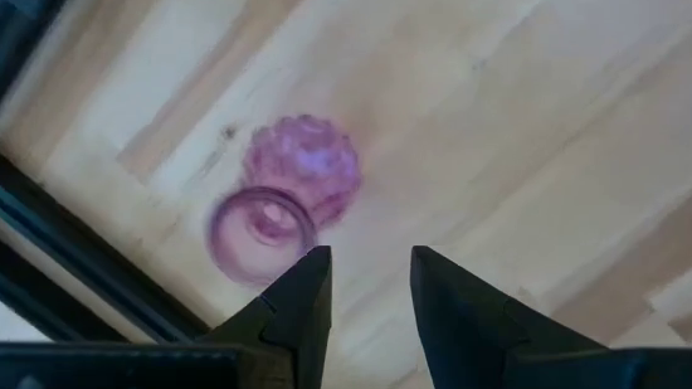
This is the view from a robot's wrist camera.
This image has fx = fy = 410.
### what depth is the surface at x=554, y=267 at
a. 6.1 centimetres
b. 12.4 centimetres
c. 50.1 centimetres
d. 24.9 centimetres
d.

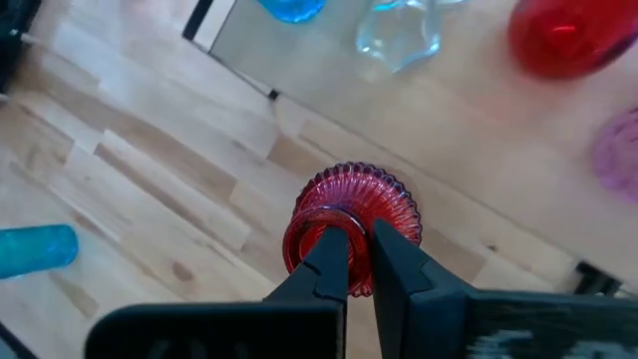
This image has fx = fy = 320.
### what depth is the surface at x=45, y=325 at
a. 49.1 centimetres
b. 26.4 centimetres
a.

